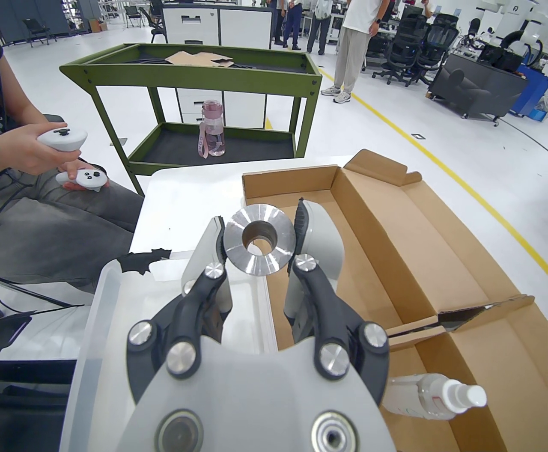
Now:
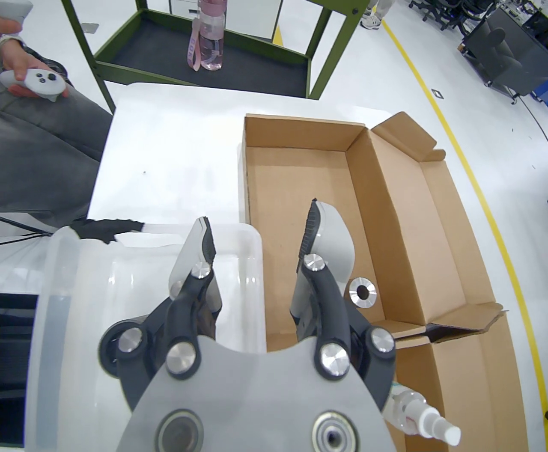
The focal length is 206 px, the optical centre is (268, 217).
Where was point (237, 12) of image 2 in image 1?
[234, 114]
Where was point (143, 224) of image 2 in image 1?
[170, 251]
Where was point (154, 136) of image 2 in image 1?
[176, 203]
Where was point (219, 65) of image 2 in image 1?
[223, 151]
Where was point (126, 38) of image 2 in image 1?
[151, 143]
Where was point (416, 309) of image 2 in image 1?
[424, 303]
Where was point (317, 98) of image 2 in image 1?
[302, 157]
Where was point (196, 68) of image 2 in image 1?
[205, 156]
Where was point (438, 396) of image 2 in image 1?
hidden
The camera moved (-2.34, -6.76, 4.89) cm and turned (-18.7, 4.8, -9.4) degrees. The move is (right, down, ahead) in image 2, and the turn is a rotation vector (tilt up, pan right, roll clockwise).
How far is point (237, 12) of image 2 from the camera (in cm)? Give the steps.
In image 1: (234, 114)
Lens distortion: too large to triangulate
Depth ≈ 135.6 cm
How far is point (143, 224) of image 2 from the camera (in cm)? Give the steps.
In image 1: (170, 251)
Lens distortion: small
With the camera's turn undone = (170, 251) rotated by (18.7, -4.8, 9.4) degrees = (148, 164)
Shift in y = 164 - 224 = -60 px
Pixels from centre = 164 - 217 = -53 px
Depth = (focal length · move down - pixels from centre · move ahead) / shift = (206 · (-6.76) - (-53) · 4.89) / (-60) = (-1392.56 - (-259.17)) / (-60) = -1133.39 / (-60) = 18.9 cm
